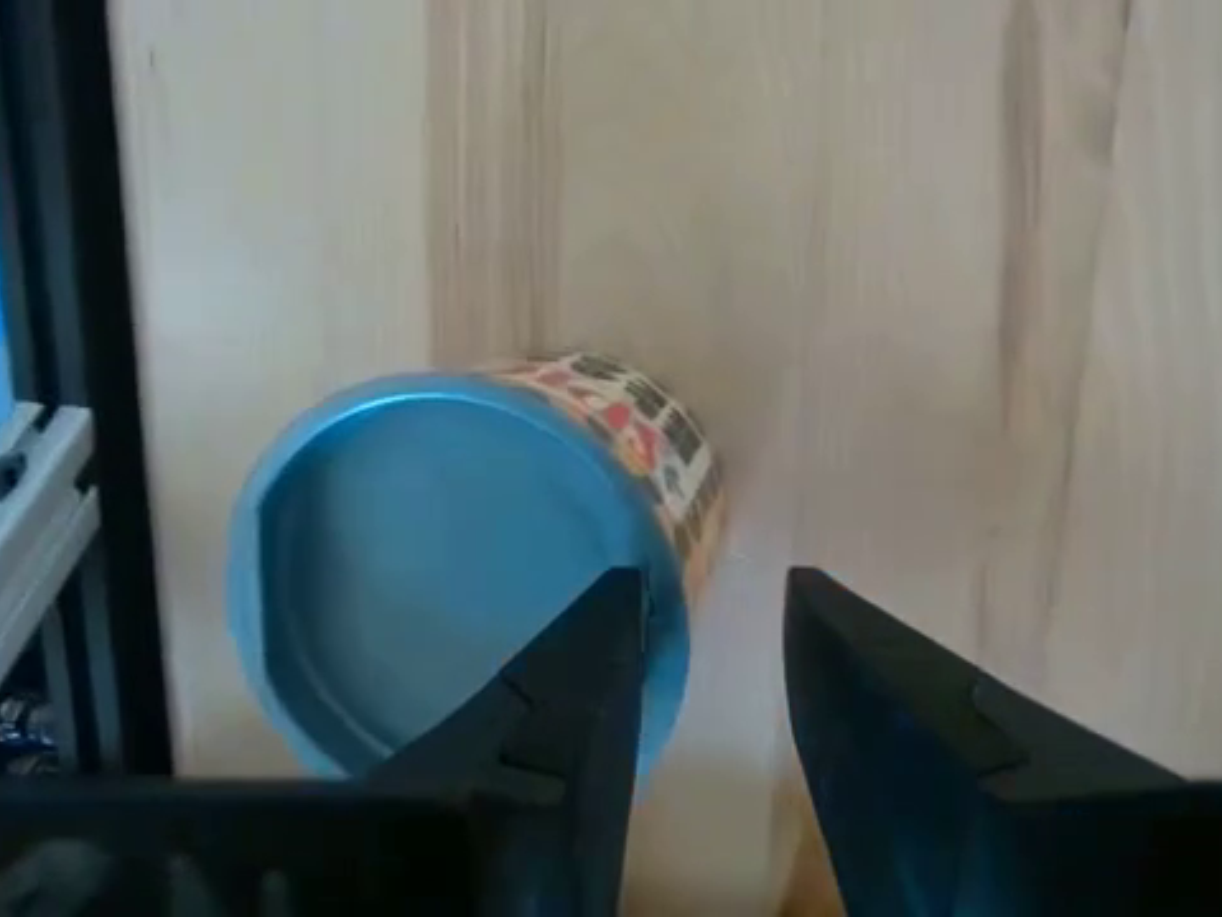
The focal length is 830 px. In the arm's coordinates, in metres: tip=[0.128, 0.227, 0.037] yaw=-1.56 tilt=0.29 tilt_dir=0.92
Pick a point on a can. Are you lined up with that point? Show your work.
Can: pixel (449, 495)
Where the gripper would land: (759, 506)
Error right in the image ~ -0.034 m
Error up in the image ~ 0.014 m
Image right, in the arm's axes = (cos(yaw), sin(yaw)) = (cos(-1.56), sin(-1.56)) = (0.011, -1.000)
Image up, in the arm's axes = (-sin(yaw), cos(yaw)) = (1.000, 0.011)
Move = error right * image right + error up * image up = -0.034 * (0.011, -1.000) + 0.014 * (1.000, 0.011) = (0.014, 0.034) m
New position = tip + move = (0.128, 0.227) + (0.014, 0.034) = (0.142, 0.261) m
Length of the move = sqrt(0.014**2 + 0.034**2) = 0.037 m
Lined up (within 0.02 m)? 0.037 >= 0.02, so no
